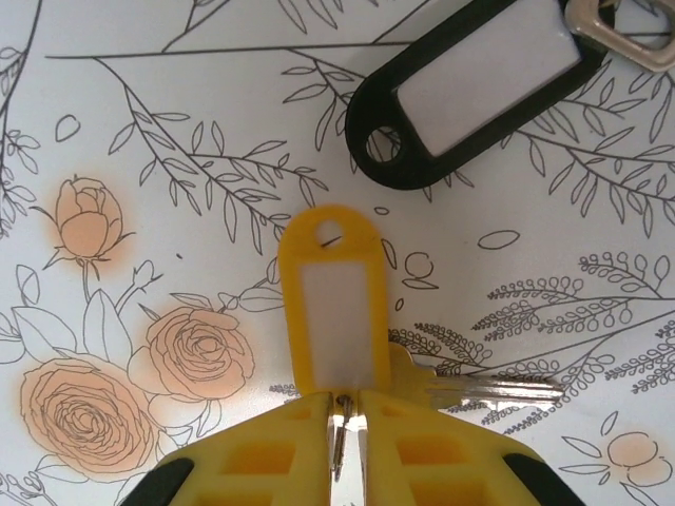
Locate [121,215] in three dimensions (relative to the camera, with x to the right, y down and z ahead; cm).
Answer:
(-4.8, -0.8, 9.0)

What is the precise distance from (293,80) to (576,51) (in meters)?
0.049

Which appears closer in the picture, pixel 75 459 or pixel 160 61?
pixel 160 61

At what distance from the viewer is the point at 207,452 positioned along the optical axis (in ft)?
0.213

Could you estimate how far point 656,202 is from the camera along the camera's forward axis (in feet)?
0.253

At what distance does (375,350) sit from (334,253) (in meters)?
0.024

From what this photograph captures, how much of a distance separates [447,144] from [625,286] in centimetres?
4.8

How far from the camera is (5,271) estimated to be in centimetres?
9.8

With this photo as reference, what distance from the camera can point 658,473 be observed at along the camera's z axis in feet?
0.315

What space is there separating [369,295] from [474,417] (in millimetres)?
41

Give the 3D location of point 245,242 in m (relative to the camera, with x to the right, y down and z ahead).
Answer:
(-0.021, -0.002, 0.089)

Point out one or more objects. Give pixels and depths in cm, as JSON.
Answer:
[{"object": "black-tagged key", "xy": [464, 91], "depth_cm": 7.1}, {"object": "yellow tag", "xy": [332, 300], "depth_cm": 8.7}]

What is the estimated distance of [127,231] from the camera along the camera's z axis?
9.1 cm

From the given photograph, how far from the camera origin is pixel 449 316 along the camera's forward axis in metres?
0.089

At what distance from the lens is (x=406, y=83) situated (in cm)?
7.0

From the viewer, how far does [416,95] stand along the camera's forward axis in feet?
0.233

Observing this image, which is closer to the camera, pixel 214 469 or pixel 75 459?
pixel 214 469

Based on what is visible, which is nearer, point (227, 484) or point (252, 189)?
point (227, 484)
